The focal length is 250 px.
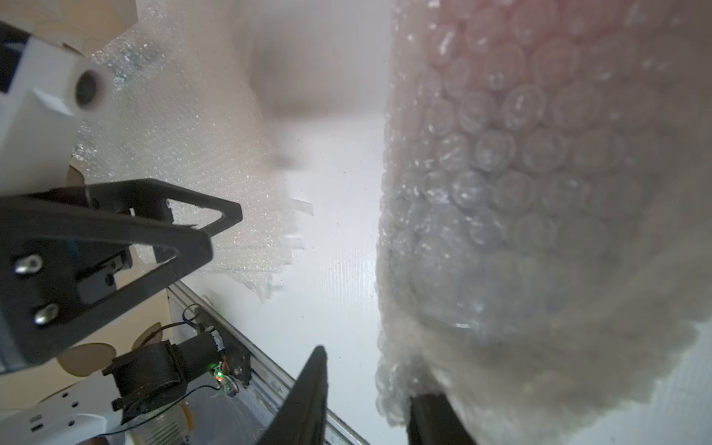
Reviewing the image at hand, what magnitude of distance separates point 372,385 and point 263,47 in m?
0.33

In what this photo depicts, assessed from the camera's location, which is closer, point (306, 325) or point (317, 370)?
point (317, 370)

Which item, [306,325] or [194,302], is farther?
[194,302]

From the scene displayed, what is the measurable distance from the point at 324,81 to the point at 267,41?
0.09 m

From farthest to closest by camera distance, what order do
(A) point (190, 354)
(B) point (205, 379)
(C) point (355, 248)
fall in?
(B) point (205, 379) > (A) point (190, 354) > (C) point (355, 248)

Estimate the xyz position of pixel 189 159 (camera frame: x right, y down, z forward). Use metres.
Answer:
(-0.252, -0.089, 0.380)

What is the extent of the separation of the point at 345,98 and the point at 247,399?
0.49 m

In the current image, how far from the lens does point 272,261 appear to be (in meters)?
0.31

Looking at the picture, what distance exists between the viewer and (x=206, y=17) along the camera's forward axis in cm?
30.7

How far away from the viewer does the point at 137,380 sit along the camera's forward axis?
1.215ft

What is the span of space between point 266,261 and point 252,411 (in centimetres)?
30.2

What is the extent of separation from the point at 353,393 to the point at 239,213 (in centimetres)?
20.3

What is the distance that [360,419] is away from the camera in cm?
26.1

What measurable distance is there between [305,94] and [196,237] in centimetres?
15.2

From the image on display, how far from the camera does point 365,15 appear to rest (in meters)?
0.18

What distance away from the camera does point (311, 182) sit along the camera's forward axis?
9.64 inches

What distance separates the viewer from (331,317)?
0.856 ft

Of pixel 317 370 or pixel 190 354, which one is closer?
pixel 317 370

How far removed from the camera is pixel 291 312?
0.30 meters

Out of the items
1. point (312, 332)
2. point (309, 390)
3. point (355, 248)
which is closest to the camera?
point (309, 390)

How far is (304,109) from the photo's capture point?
233 millimetres

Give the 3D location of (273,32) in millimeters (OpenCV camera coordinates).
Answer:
(-81, -173, 243)

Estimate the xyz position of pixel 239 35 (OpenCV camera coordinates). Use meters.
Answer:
(-0.129, -0.193, 0.275)
